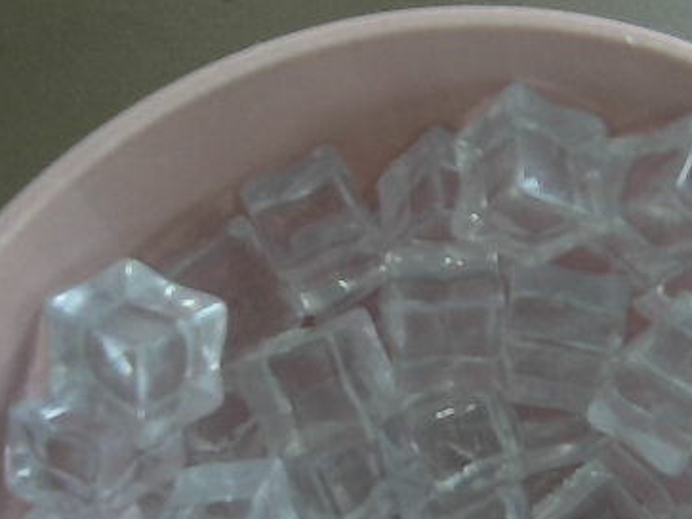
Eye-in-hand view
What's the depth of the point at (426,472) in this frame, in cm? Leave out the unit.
17.5
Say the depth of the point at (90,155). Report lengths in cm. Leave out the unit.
14.4
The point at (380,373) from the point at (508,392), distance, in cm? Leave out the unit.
2.5
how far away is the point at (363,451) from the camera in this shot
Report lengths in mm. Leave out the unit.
174
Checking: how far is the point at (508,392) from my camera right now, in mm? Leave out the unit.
171
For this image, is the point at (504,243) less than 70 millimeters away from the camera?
no
